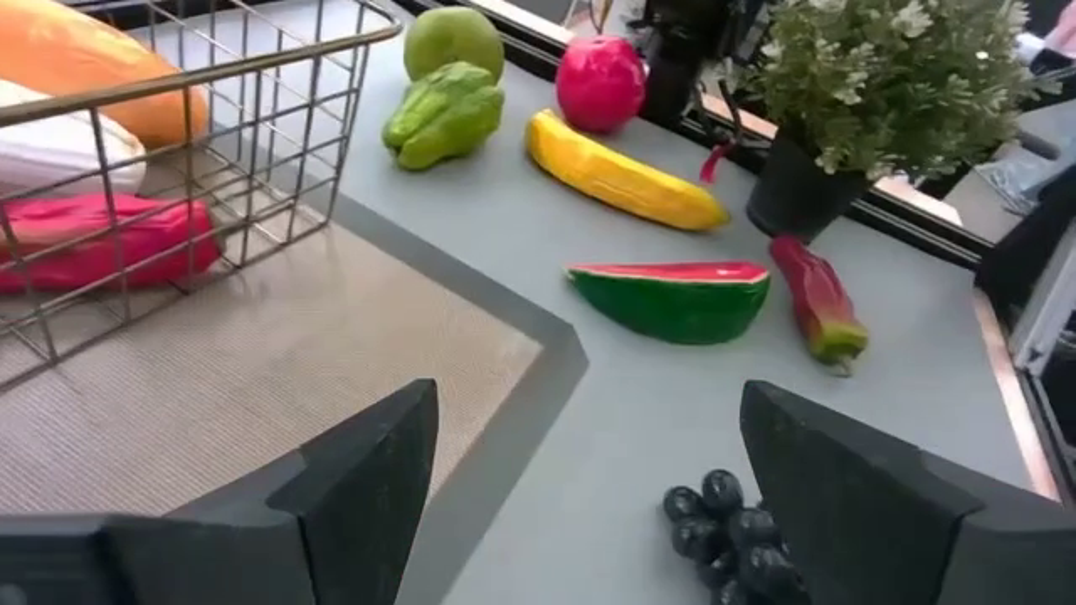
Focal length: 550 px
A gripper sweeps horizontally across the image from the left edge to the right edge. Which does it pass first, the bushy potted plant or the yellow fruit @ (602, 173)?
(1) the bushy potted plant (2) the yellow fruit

2

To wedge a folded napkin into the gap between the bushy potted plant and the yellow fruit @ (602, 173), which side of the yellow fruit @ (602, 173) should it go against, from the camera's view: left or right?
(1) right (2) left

1

